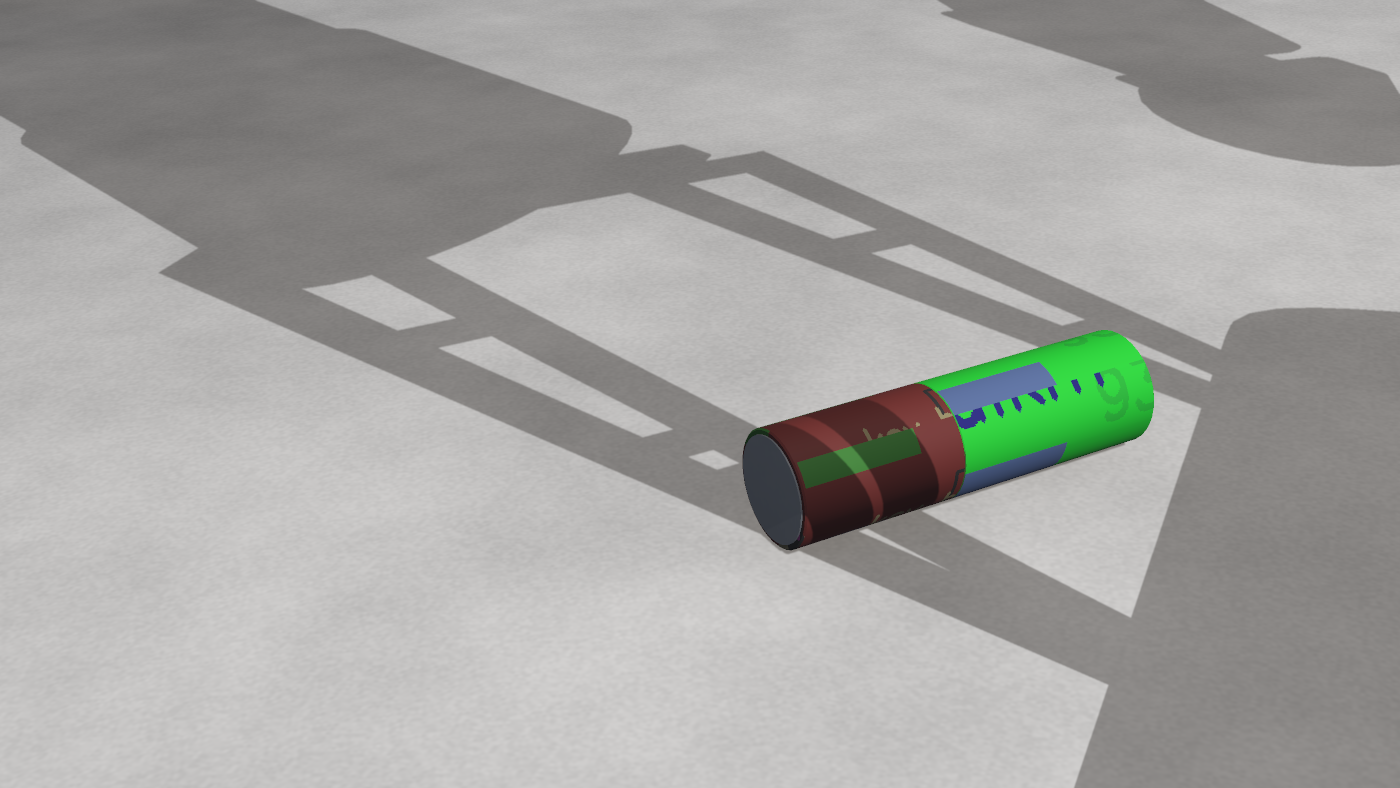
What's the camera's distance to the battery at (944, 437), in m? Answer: About 0.184 m
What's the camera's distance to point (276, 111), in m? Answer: About 0.355 m
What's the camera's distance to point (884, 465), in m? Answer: About 0.181 m
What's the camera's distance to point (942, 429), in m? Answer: About 0.184 m
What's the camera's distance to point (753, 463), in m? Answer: About 0.185 m
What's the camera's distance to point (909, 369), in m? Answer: About 0.226 m
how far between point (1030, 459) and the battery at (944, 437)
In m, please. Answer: About 0.013 m
